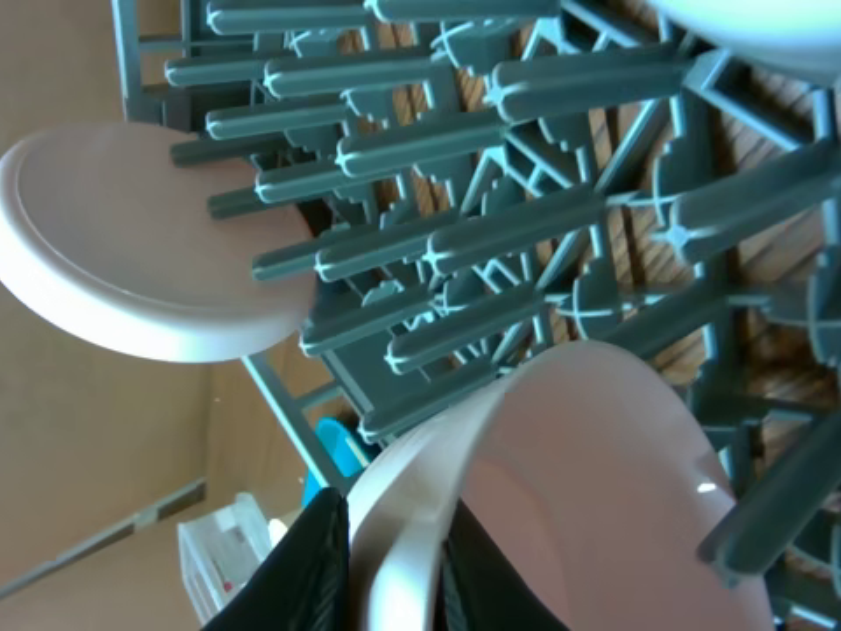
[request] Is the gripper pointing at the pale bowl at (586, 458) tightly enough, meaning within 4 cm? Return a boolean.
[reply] false
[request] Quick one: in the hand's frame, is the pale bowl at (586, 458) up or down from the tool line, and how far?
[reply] down by 22 mm
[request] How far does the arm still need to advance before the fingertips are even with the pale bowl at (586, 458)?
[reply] 45 mm
